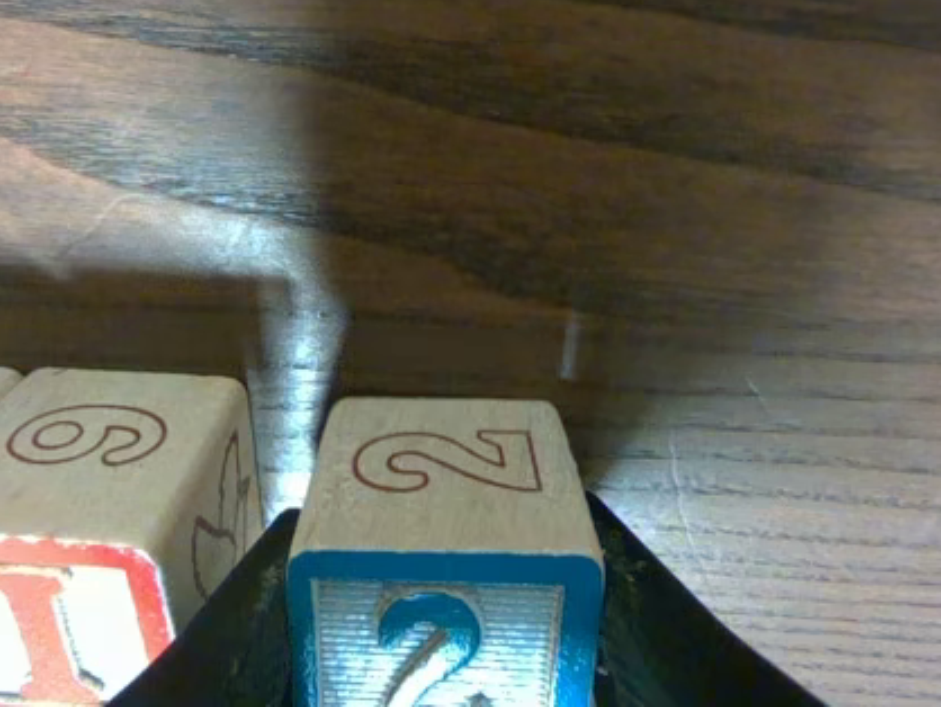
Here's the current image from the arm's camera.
**Using only one horizontal arrow key, which one, left or right, walks a crosshair from the cube near (64, 539) onto the block near (444, 561)? Format: JSON**
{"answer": "right"}

**Pushing the cube near (64, 539) from its right side in the image, would it travel toward the edge or the middle of the photo? Format: JSON**
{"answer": "the edge"}

